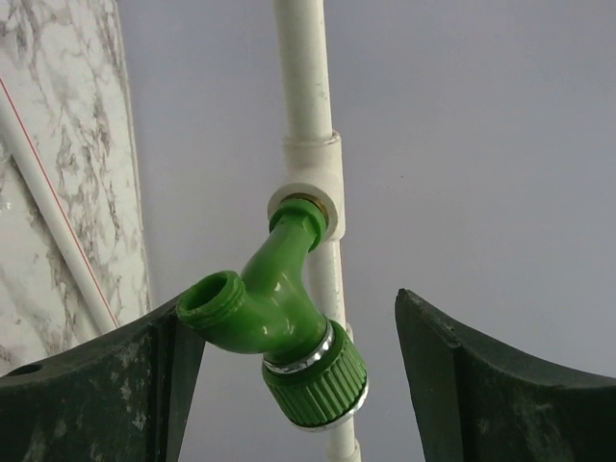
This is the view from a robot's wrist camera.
From where this photo was taken, how far away is point (519, 282) (inches)?

About 25.9 in

Where along the depth axis is point (29, 176), counting from the camera (inches)?

About 17.7 in

Point (558, 248) closer than point (224, 296)?

No

In this picture, how far from the camera is point (258, 118) (inches)?

About 27.0 in

what depth is point (227, 140) at
In inches, please.

About 27.5 in

Given 10 in, is point (486, 254) nearer the camera than that?

No

